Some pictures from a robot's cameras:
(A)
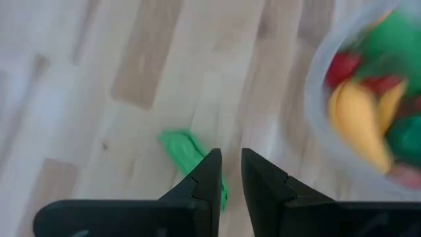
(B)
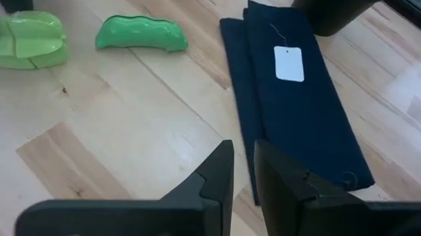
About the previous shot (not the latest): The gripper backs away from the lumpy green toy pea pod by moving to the left.
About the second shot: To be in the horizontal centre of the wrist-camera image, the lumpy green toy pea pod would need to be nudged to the right.
